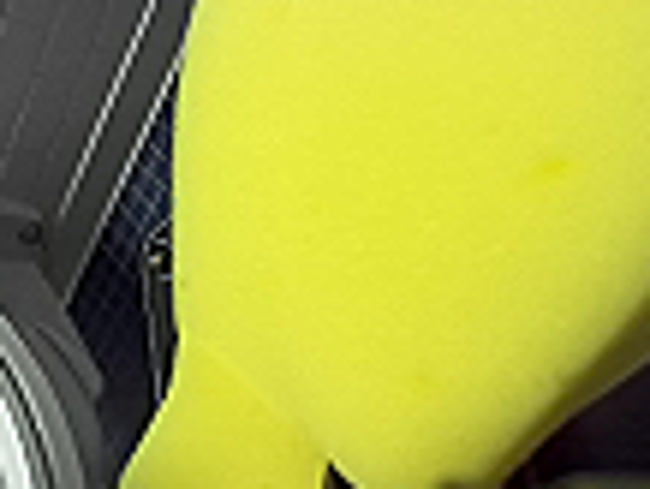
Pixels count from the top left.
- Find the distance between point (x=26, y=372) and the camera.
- About 645 mm.
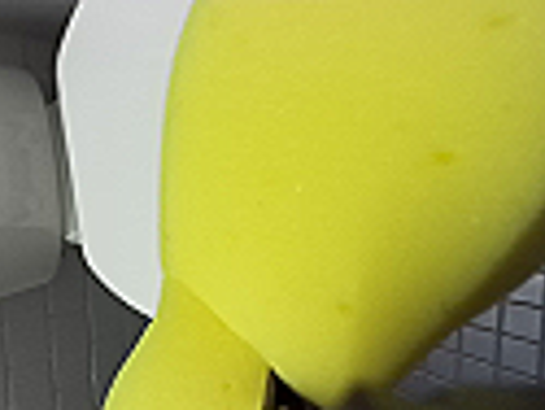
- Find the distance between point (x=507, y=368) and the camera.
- About 556 mm.
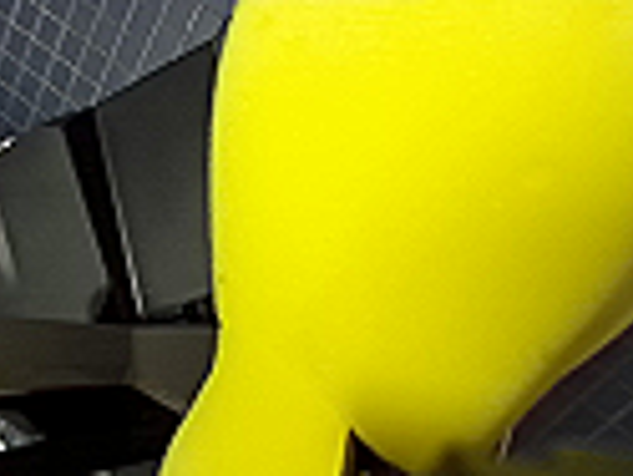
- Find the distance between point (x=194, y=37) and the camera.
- About 703 mm.
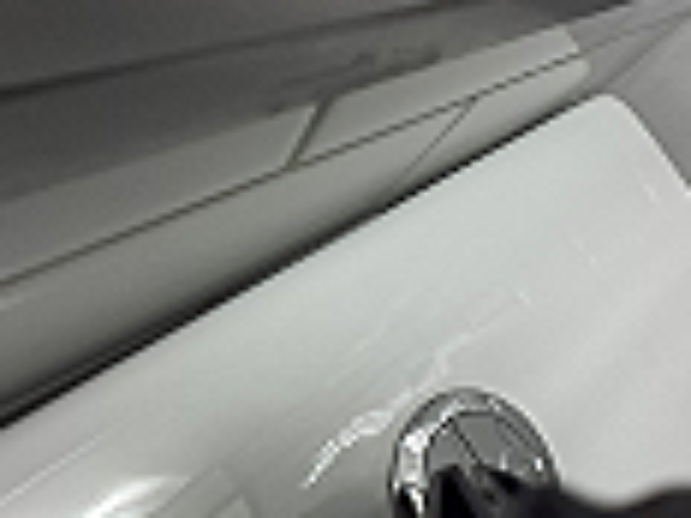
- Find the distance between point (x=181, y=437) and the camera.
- About 169 mm.
